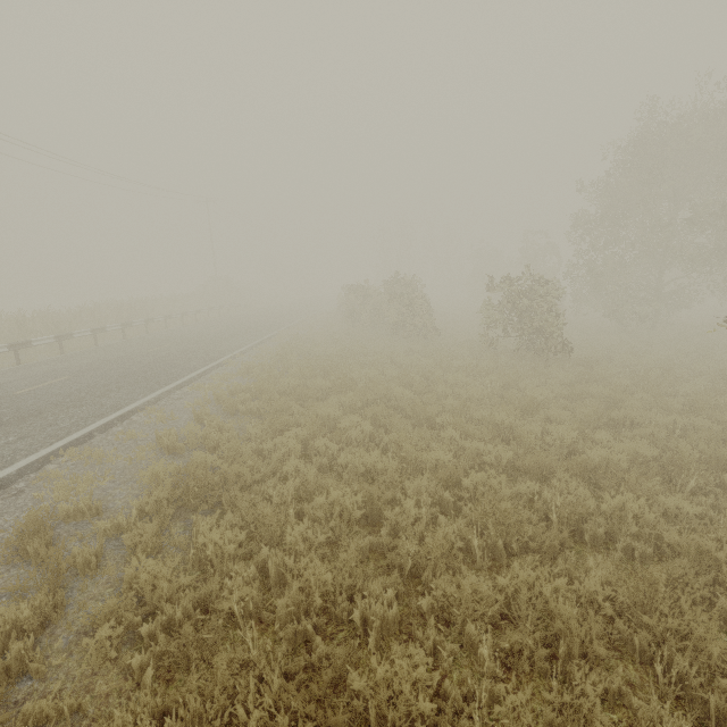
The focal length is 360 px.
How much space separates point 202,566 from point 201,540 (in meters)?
0.54

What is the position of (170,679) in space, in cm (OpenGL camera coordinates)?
(-176, -290, -333)

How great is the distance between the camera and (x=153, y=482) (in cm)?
619

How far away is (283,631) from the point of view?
3729 mm

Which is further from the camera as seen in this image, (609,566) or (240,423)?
(240,423)

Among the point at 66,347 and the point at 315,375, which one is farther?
the point at 66,347

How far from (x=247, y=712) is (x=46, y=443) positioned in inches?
276

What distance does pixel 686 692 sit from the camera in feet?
10.3

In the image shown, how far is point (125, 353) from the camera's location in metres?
15.2

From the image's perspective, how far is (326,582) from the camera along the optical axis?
3.99 metres

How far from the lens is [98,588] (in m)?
4.09

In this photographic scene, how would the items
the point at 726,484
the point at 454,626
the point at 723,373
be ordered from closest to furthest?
the point at 454,626 → the point at 726,484 → the point at 723,373

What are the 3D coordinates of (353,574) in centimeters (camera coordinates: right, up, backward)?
(-11, -235, -405)

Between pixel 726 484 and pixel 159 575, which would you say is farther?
pixel 726 484

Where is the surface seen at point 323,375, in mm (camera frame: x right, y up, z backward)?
(-1405, -416, -12664)

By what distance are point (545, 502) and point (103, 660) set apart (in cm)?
563

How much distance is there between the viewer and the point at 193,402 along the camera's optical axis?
10.1 m

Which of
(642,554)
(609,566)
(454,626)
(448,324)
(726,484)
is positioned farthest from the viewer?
(448,324)

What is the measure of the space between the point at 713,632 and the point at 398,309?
17.1m

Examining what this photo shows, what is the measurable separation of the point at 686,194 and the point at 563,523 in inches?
890

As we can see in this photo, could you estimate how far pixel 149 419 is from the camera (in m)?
8.90
